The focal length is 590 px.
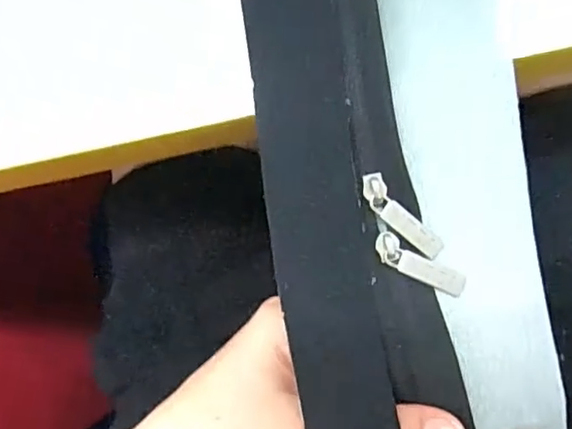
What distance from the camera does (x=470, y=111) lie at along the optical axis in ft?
0.788

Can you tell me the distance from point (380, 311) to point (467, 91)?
0.098 meters

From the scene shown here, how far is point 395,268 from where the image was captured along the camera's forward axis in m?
0.245

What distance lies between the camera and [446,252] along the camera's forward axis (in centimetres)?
24.9

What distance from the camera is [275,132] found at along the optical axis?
244mm

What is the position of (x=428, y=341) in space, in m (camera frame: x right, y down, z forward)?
(0.059, 0.053, 0.243)

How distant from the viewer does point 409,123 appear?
0.789 feet

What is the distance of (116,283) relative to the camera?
1.465 ft

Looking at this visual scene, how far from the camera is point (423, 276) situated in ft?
0.807

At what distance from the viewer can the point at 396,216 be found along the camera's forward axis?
0.800ft

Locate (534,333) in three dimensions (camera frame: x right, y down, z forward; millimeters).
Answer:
(107, 51, 249)

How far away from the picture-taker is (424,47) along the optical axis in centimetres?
23.7

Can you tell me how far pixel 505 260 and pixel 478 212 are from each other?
24 mm

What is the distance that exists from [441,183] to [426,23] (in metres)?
0.066

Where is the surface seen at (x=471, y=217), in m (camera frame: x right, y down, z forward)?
(0.079, 0.001, 0.248)

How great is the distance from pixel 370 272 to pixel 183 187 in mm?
227

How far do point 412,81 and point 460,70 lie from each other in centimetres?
2.0

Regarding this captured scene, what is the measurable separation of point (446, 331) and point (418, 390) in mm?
27
